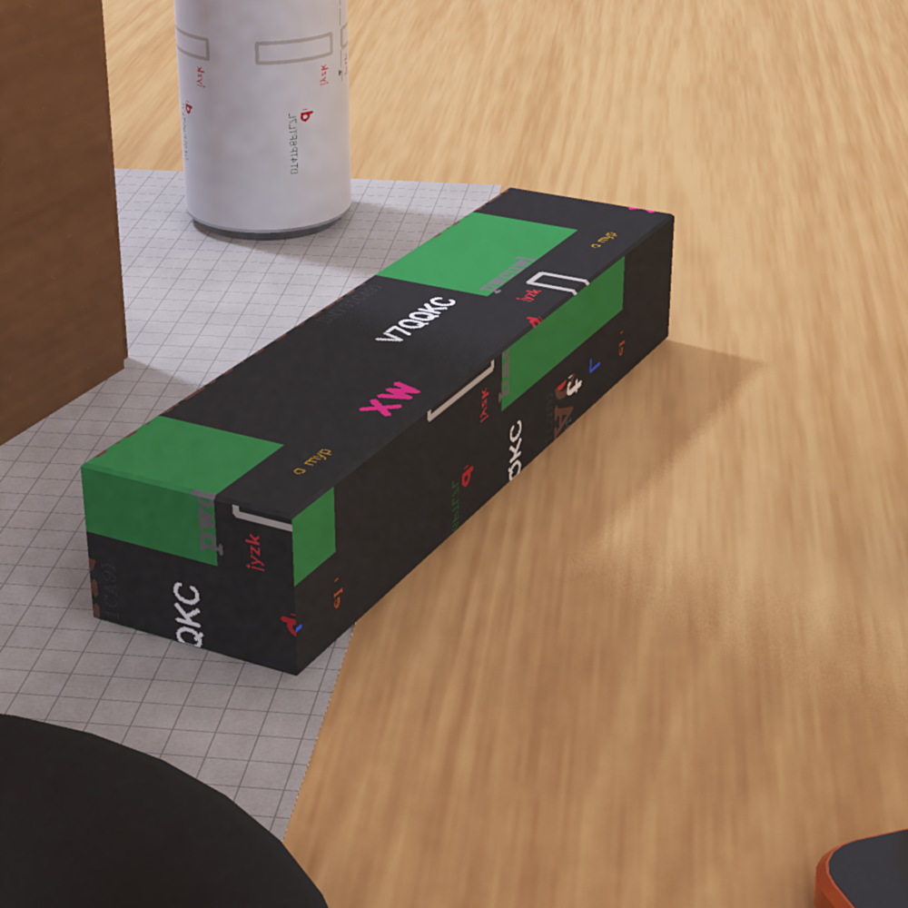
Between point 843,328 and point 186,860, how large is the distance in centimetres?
30.7

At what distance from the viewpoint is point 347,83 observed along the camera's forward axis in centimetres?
63.2

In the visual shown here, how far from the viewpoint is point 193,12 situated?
0.607 m

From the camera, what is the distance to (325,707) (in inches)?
15.58

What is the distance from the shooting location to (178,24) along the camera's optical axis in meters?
0.617

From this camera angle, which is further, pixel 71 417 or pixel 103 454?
pixel 71 417

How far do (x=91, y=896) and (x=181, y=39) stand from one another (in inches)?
13.88

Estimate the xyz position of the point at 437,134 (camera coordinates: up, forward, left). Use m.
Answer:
(0.116, 0.738, 0.006)

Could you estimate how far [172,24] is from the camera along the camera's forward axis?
2.899ft

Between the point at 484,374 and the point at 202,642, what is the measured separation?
3.61 inches

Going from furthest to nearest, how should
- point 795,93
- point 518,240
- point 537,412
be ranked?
point 795,93, point 518,240, point 537,412

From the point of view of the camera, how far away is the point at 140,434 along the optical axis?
0.422 metres

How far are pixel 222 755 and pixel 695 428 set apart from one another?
0.179m

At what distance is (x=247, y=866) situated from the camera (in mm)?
321

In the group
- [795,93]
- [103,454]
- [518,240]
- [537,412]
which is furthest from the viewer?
[795,93]

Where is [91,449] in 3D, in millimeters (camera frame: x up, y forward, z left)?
(1, 500, 89)

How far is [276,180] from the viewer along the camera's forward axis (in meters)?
0.623

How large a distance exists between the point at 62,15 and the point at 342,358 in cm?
11.4

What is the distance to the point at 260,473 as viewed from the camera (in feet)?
1.331

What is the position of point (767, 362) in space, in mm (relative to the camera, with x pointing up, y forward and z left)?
(25, 550, -85)

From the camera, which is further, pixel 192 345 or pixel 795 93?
pixel 795 93

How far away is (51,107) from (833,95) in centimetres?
38.5

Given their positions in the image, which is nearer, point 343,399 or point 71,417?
point 343,399
